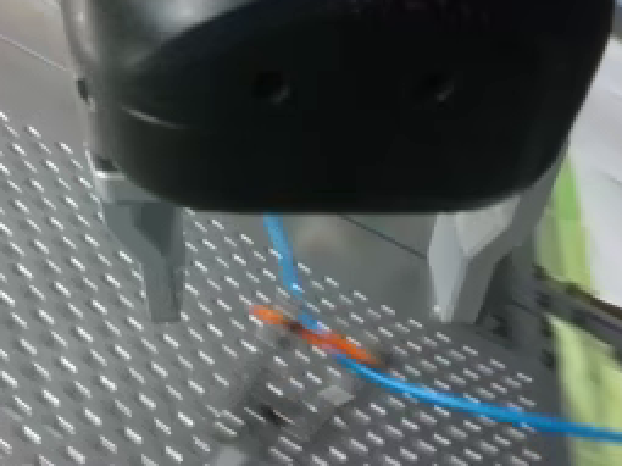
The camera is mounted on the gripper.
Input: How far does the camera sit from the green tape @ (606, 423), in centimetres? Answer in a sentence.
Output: The green tape @ (606, 423) is at a depth of 48.9 cm.
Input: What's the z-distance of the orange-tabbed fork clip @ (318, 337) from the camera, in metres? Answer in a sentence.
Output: The camera sees the orange-tabbed fork clip @ (318, 337) at a depth of 0.426 m.
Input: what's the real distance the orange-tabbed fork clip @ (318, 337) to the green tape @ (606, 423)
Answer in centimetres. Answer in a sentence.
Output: The orange-tabbed fork clip @ (318, 337) and the green tape @ (606, 423) sit about 20.6 cm from each other.
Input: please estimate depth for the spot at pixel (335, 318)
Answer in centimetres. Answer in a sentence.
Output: Measured from the camera, the spot at pixel (335, 318) is 44.4 cm away.
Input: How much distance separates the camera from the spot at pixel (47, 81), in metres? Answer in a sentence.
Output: Looking through the camera, the spot at pixel (47, 81) is about 0.471 m away.
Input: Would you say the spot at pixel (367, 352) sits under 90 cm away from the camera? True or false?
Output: true
